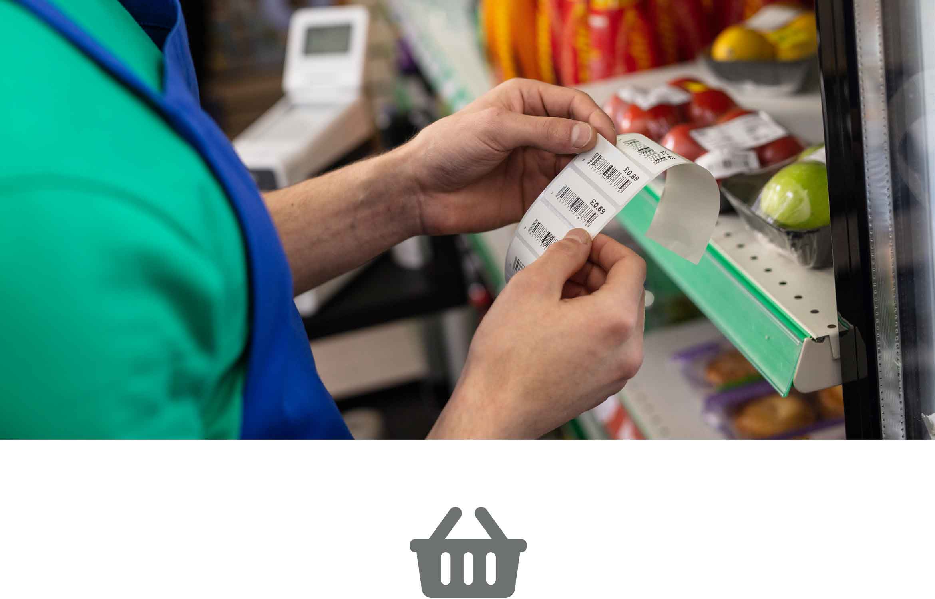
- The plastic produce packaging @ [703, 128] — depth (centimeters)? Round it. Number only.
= 120
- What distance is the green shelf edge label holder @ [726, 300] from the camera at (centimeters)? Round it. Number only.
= 107
